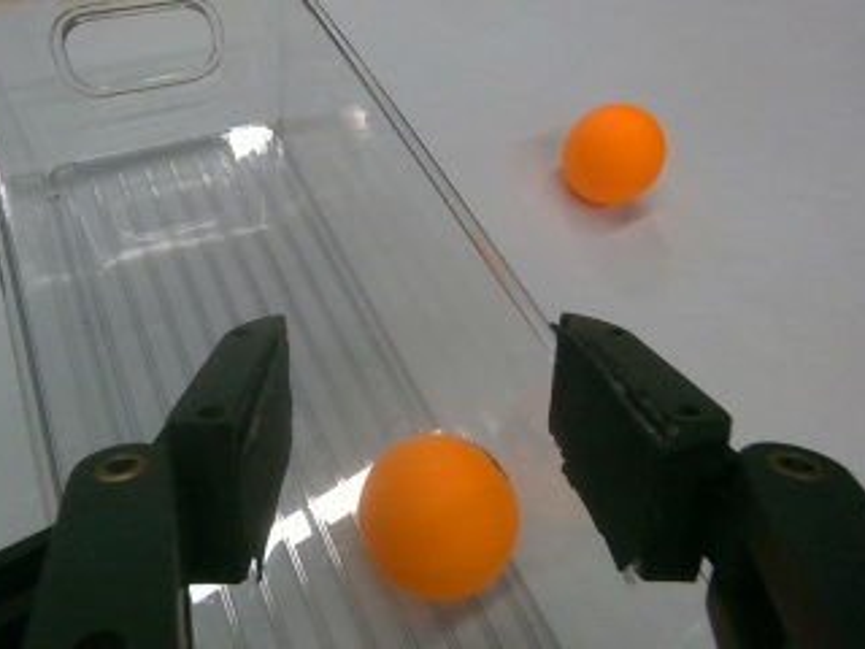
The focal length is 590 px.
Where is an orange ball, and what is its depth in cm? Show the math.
Position in the image: (439, 515)
Edges: (437, 434), (437, 601)
Size in pixels = 601 − 434 = 167 px
Actual size ≈ 4.1 cm
Depth = focal length × actual size / size in pixels = 590 × 4.1 / 167 = 14.5 cm
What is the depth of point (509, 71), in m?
0.294
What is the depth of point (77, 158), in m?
0.228
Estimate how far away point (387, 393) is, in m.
0.194
